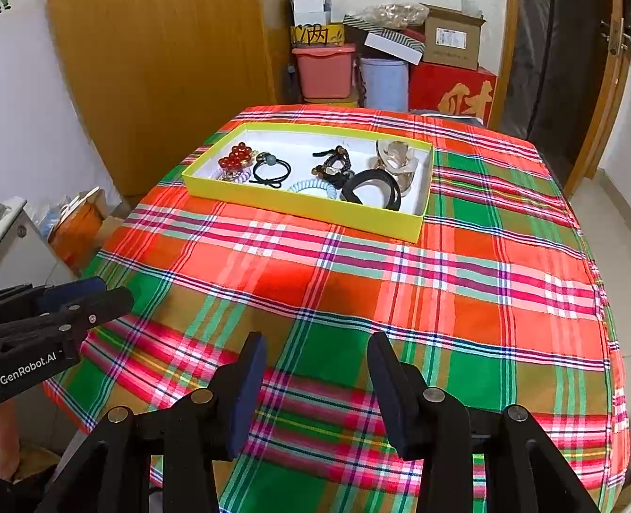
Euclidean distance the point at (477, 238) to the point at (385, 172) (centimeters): 11.6
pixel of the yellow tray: (303, 210)
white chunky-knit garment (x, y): not in this picture
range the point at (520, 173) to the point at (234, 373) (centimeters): 44.0
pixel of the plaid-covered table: (364, 300)
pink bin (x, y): (324, 71)
